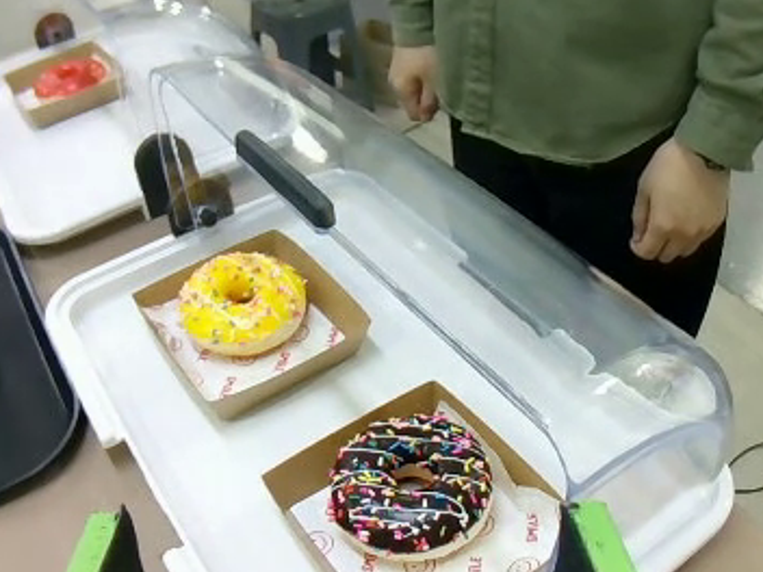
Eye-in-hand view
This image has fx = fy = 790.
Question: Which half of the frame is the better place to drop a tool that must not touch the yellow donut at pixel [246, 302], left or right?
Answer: right

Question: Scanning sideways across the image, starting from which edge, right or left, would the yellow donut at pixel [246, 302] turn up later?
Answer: right

